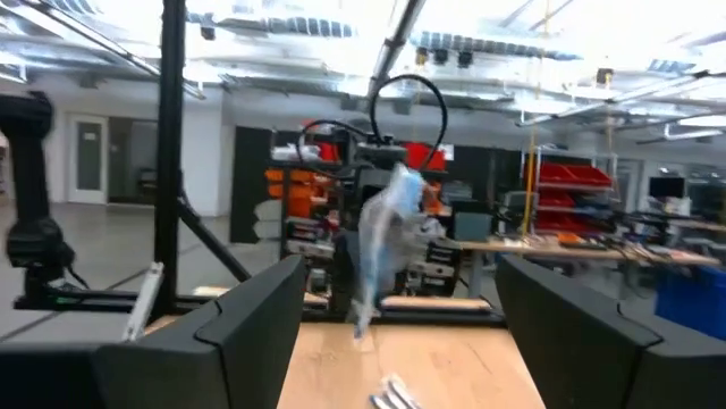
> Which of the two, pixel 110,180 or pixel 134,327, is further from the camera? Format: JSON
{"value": "pixel 110,180"}
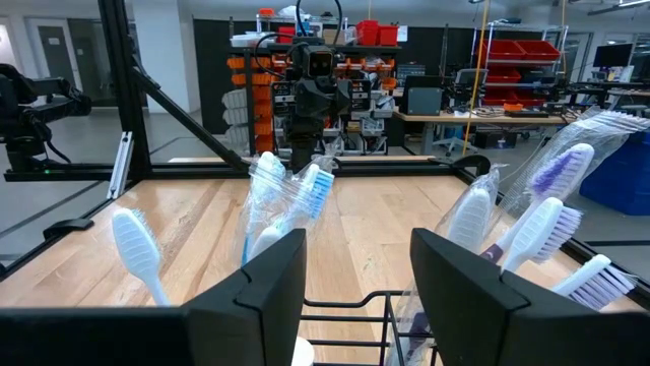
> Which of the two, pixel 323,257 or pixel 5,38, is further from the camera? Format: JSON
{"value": "pixel 5,38"}
